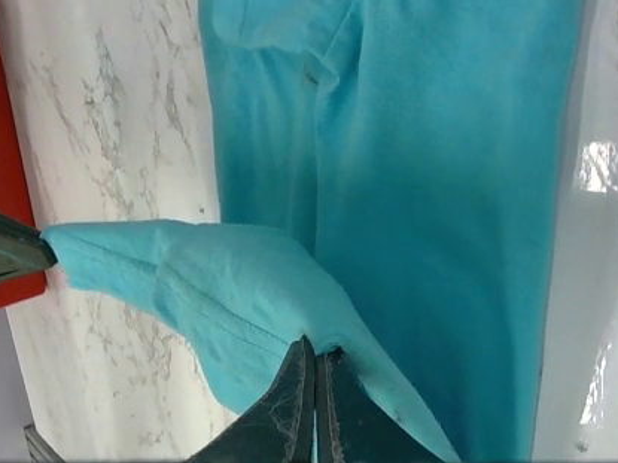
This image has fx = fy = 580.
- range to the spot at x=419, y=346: 0.220m
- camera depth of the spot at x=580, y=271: 0.182m
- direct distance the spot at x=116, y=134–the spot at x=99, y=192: 0.067m
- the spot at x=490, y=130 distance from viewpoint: 0.185m
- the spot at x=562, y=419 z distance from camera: 0.196m
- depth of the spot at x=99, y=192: 0.454m
